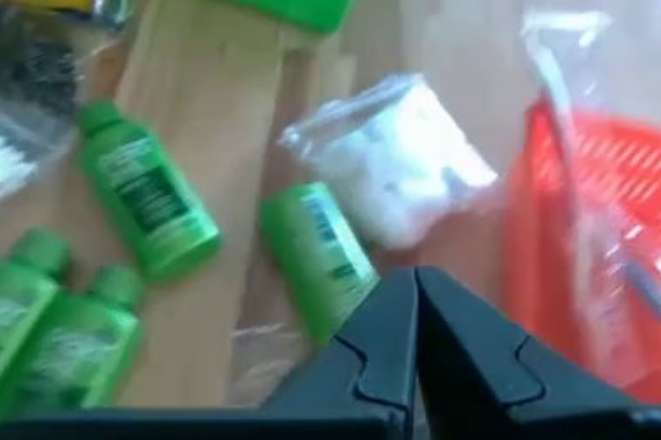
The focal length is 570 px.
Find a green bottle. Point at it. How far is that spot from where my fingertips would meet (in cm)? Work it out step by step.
Where the fingertips would meet: pixel (420, 283), depth ~ 10.9 cm
Green bottle: pixel (323, 261), depth ~ 25.8 cm
Forward = object depth - fingertip depth = 25.8 - 10.9 = 14.9 cm
Right of the fingertips ~ -3.0 cm
Down from the fingertips ~ 1.5 cm
Straight-line distance = sqrt(forward**2 + right**2 + down**2) = sqrt(14.9**2 + (-3.0)**2 + 1.5**2) = 15.3 cm
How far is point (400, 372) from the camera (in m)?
0.065
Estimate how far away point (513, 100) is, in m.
0.357
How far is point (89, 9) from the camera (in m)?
0.328
